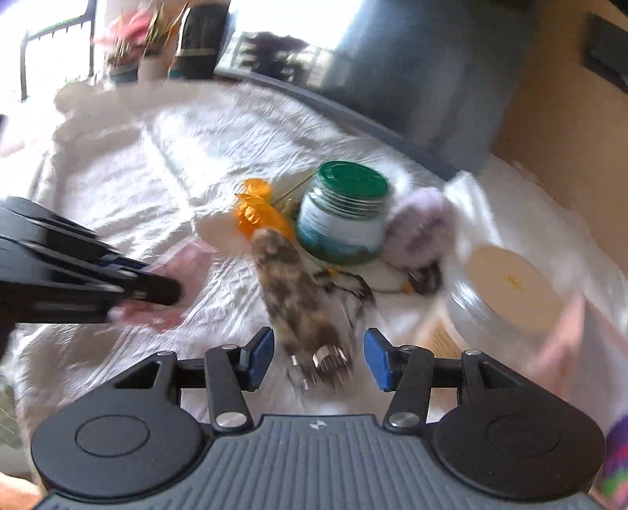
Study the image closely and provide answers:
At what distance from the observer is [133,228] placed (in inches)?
9.84

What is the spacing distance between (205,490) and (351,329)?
0.617 ft

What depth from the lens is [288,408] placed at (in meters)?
0.166

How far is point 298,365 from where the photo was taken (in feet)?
0.560

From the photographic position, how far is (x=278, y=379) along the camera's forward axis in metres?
0.179

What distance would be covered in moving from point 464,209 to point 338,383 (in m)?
0.184

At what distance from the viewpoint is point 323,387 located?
179 millimetres

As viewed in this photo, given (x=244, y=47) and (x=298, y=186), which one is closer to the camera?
(x=298, y=186)

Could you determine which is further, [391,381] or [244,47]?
[244,47]

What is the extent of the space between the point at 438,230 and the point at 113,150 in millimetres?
498

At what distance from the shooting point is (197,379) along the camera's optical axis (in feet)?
0.272

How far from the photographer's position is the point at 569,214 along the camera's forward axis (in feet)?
0.811

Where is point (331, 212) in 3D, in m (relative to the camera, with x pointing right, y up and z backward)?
(0.009, 0.042, -0.224)

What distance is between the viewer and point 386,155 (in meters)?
0.388

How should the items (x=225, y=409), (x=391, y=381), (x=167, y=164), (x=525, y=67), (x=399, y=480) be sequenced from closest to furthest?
(x=399, y=480) < (x=225, y=409) < (x=391, y=381) < (x=525, y=67) < (x=167, y=164)

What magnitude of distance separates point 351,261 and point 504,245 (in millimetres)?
185

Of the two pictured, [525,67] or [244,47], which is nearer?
[525,67]

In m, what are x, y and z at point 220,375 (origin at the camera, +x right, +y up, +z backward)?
(-0.028, -0.030, -0.074)

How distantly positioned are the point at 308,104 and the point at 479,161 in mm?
293

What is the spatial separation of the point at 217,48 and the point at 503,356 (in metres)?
0.881

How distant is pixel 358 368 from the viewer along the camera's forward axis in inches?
7.64

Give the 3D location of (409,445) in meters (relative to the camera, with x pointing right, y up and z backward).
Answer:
(0.018, -0.035, -0.048)

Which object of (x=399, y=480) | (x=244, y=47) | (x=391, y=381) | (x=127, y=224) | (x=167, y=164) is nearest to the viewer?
(x=399, y=480)
